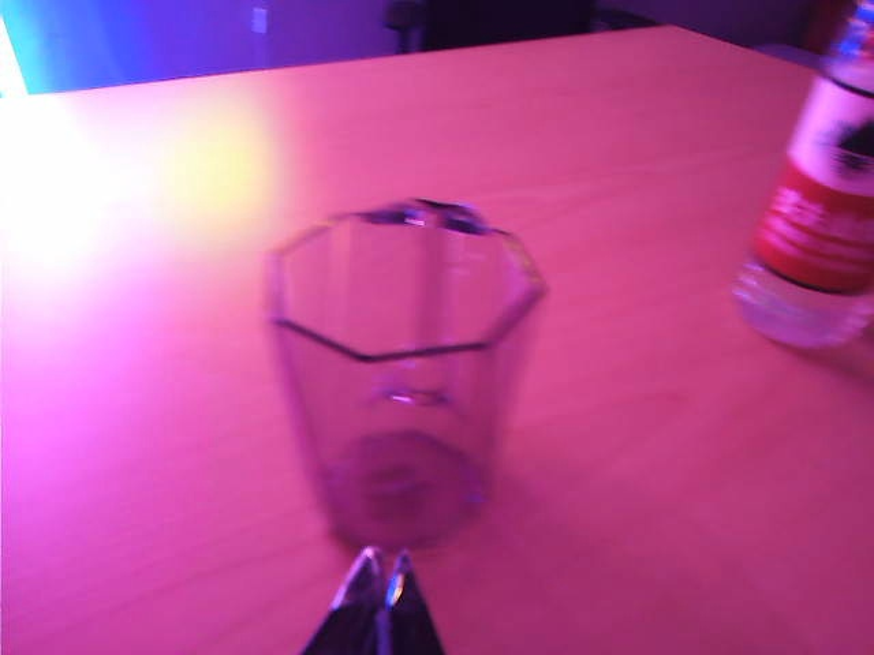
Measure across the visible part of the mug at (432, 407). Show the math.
Physical size: about 11.9 cm
Edges: (379, 207), (464, 525)
Apparent size = sqrt((464 - 379)^2 + (525 - 207)^2) = 329 px
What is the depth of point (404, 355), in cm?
14.8
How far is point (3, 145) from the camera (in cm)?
48.5
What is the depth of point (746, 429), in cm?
27.5
